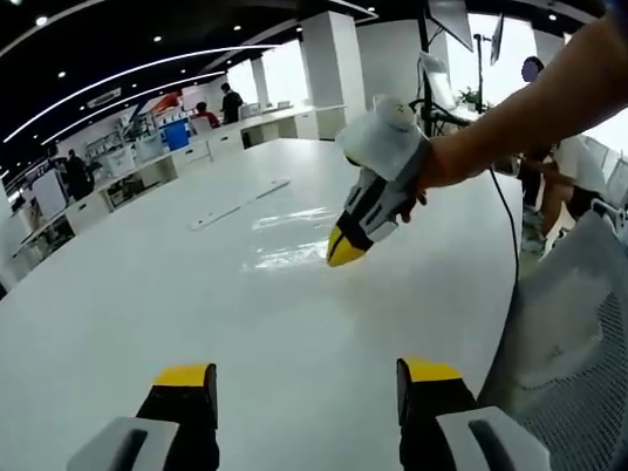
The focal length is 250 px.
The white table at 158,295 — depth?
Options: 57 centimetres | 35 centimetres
35 centimetres
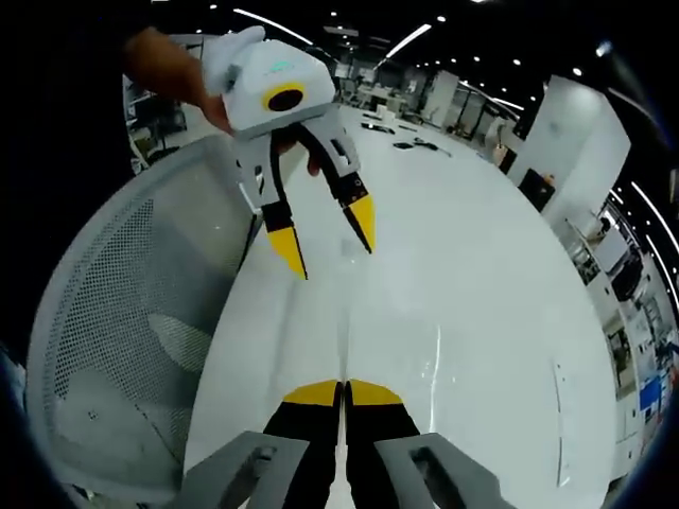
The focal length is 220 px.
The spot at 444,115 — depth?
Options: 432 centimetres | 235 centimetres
432 centimetres
